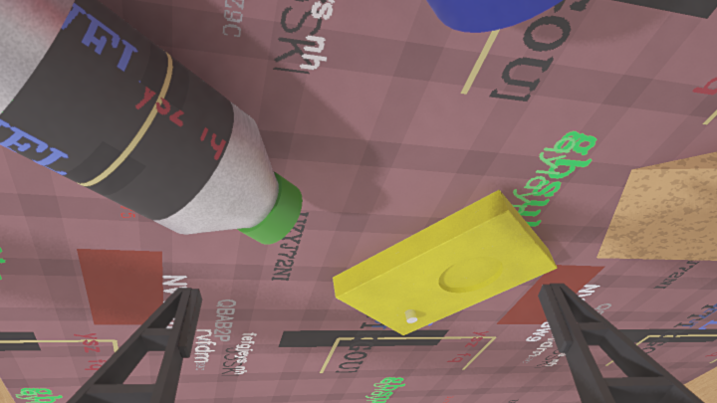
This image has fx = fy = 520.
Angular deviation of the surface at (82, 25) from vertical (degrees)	16 degrees
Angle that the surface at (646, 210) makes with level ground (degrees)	16 degrees
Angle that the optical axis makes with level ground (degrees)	40 degrees
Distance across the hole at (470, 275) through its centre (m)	0.041 m
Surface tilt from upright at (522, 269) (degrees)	90 degrees
